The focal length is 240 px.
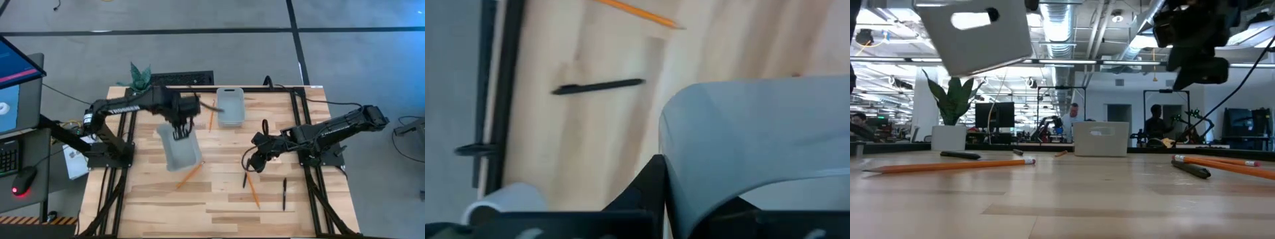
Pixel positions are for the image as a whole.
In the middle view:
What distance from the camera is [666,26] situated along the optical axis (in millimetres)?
318

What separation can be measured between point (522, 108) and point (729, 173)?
38.5 cm

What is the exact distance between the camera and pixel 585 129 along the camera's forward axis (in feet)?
1.204

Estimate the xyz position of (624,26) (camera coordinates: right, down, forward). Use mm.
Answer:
(-18, -129, 331)

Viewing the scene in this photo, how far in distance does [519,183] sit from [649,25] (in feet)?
1.096

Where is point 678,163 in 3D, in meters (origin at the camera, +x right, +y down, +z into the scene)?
(0.015, 0.016, 0.085)

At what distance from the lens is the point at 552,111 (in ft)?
1.232

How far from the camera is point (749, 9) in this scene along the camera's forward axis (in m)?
0.292

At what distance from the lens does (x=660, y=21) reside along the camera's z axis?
12.47 inches

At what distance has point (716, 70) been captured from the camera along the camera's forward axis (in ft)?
1.023

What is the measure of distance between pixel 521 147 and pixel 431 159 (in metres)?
1.693

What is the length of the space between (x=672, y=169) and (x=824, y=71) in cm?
30.2

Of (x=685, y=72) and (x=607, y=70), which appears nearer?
(x=685, y=72)

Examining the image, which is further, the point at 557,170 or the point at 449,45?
the point at 449,45

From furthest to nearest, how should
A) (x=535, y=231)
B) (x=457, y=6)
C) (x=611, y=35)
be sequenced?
(x=457, y=6) → (x=611, y=35) → (x=535, y=231)

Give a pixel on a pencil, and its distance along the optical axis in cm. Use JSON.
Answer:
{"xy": [628, 8], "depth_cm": 32.3}

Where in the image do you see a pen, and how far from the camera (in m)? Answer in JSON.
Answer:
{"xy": [598, 86], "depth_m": 0.349}

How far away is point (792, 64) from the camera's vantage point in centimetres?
29.0

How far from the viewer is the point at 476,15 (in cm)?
133.9
